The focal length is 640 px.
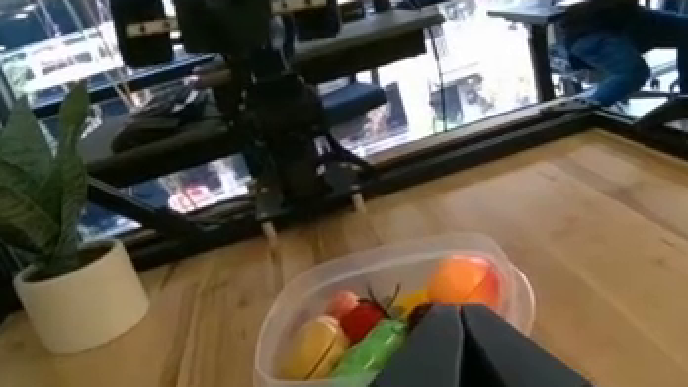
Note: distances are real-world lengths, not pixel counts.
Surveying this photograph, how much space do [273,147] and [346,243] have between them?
146 millimetres

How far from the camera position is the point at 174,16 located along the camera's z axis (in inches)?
22.12

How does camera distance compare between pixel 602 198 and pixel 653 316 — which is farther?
pixel 602 198

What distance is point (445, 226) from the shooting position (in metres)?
0.628

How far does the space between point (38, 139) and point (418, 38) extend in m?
0.708

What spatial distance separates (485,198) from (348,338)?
0.297m

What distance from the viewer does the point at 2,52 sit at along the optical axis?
296.2 cm

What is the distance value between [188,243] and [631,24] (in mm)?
2239

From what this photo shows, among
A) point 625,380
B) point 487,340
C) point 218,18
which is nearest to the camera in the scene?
point 487,340

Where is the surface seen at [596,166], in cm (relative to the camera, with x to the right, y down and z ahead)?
(26.9, -2.8, 66.6)

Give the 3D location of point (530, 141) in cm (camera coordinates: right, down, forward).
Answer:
(22.9, -6.4, 77.3)

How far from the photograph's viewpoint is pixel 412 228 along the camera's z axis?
2.124ft

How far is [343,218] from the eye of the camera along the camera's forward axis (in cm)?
73.0

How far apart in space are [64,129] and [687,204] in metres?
0.536

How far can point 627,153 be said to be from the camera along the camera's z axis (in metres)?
0.679

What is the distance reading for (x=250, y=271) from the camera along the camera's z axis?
659mm

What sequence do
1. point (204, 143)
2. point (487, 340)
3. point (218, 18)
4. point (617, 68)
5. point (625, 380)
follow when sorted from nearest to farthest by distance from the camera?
point (487, 340) → point (625, 380) → point (218, 18) → point (204, 143) → point (617, 68)

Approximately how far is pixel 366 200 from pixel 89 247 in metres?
0.306

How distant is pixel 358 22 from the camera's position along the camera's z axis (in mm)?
1298

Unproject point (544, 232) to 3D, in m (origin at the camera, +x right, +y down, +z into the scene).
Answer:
(0.177, 0.034, 0.553)

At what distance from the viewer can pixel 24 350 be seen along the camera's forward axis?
63.2cm

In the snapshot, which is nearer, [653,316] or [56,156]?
[653,316]

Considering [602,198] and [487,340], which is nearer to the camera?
[487,340]
